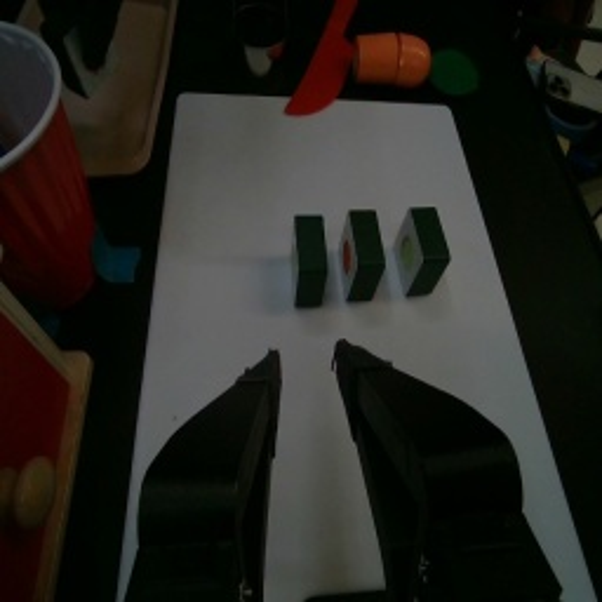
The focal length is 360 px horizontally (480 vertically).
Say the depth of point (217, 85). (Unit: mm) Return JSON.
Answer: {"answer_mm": 372}
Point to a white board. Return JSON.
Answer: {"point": [248, 144]}
